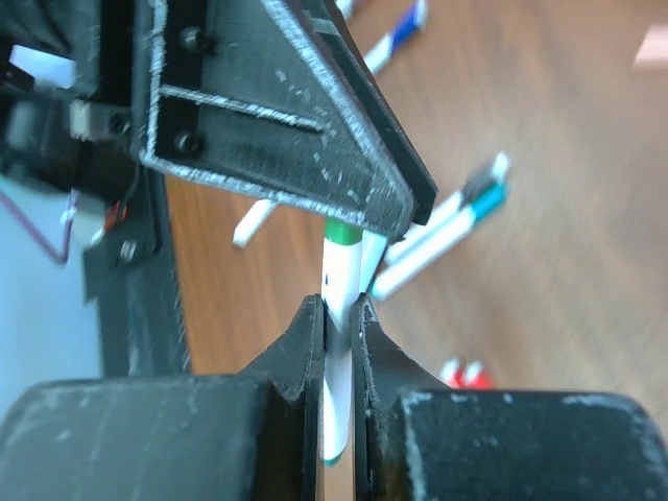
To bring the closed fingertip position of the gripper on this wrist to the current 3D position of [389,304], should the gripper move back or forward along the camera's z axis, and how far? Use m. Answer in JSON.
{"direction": "forward", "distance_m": 0.167}

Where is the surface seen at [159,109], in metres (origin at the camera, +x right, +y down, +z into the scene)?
(-0.050, -0.040, 0.111)

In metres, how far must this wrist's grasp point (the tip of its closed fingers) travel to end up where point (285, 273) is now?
0.216

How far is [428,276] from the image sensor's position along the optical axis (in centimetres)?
30.8

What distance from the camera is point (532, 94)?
0.305 metres

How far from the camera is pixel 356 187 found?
11.0 cm

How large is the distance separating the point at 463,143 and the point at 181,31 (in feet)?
0.835

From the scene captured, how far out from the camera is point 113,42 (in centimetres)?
11.1

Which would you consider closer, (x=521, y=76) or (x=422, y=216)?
(x=422, y=216)

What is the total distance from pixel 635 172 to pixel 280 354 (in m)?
0.282

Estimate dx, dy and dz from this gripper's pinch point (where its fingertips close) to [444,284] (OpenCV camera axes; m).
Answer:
(0.076, 0.002, 0.153)

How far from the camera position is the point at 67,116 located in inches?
13.95

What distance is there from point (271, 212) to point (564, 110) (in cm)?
24.9

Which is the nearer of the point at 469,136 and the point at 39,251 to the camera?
the point at 469,136

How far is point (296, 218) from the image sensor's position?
366 millimetres

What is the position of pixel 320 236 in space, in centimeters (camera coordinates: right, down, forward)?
(-1.8, -1.8, 35.3)

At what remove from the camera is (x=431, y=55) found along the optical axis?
0.345 metres

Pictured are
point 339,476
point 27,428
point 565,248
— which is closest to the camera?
point 27,428

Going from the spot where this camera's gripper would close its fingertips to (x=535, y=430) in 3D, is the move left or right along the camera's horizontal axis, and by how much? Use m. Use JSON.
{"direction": "right", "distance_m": 0.017}

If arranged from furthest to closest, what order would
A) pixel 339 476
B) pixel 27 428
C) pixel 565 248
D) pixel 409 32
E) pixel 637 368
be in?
pixel 409 32 → pixel 339 476 → pixel 565 248 → pixel 637 368 → pixel 27 428

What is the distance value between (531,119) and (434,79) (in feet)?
0.285

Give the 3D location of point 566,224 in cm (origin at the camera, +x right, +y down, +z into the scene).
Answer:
(15.2, -2.2, 27.8)

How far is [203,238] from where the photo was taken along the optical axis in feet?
1.334

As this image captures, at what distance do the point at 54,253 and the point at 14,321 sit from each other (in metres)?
0.100

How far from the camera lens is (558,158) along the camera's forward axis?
28.8cm

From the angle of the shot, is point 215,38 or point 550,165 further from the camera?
point 550,165
